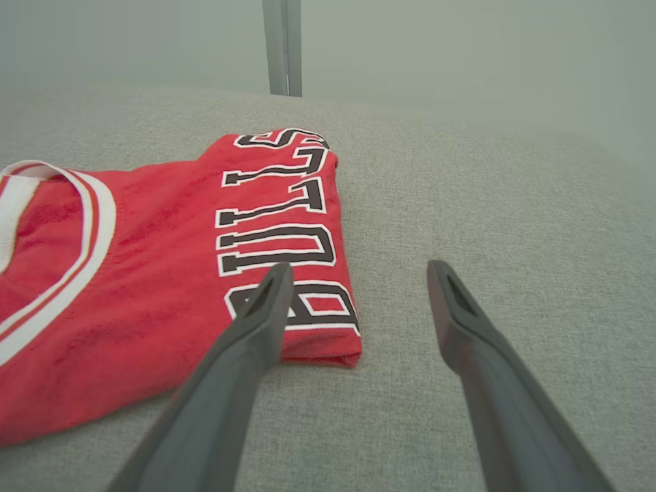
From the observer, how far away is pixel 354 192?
268 millimetres

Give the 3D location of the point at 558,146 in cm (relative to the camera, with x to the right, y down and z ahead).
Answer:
(27.2, -11.8, 37.9)

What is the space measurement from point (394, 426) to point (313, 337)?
0.058 meters

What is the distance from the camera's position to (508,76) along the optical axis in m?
0.687

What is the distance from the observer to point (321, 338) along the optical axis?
15.7 cm

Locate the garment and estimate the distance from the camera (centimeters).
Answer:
(149, 273), 17.1 centimeters

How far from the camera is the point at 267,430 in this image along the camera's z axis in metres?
0.157

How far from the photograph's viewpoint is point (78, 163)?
284 millimetres

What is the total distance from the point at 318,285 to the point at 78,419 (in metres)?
0.119

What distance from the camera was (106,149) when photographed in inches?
11.92

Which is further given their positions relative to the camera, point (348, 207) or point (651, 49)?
point (651, 49)

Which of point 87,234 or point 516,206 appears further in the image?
point 516,206

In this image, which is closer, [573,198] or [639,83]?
[573,198]

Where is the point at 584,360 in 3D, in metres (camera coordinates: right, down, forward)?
(0.142, 0.064, 0.176)

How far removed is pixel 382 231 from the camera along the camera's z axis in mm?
237

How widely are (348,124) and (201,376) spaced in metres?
0.347

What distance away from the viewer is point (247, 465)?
149mm

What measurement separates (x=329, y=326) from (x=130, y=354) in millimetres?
88
